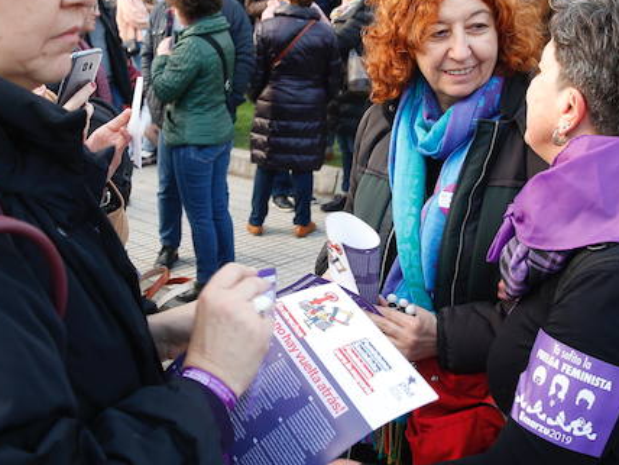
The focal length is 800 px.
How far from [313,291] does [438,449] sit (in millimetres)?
543

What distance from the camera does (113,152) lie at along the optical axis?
10.4 ft

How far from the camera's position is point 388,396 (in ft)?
4.68

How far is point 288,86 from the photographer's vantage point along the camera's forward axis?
648 cm

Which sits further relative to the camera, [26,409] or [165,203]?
[165,203]

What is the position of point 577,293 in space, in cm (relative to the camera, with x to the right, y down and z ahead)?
(47, 10, 145)

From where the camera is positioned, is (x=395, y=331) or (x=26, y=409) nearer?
(x=26, y=409)

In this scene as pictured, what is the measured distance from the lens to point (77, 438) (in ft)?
3.12

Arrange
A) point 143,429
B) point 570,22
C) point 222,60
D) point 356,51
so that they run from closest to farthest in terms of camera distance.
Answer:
point 143,429
point 570,22
point 222,60
point 356,51

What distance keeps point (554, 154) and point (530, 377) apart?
1.73 feet

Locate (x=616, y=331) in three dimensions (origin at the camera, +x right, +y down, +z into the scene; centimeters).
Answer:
(51, 16, 141)

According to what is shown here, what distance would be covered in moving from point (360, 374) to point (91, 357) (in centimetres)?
54

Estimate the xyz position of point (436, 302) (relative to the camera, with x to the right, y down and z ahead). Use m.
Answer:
(0.32, 0.17, 2.12)

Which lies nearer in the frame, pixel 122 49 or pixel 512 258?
pixel 512 258

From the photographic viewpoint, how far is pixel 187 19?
18.4 ft

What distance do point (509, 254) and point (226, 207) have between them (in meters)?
4.31

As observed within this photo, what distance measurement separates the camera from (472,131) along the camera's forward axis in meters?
2.13

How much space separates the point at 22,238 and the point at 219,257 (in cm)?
488

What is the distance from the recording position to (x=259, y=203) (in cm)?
694

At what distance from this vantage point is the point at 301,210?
6845 mm

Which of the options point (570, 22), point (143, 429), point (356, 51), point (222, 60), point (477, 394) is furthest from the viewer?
point (356, 51)

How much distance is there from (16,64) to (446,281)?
1.27 m

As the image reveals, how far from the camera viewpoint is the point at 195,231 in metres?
5.75
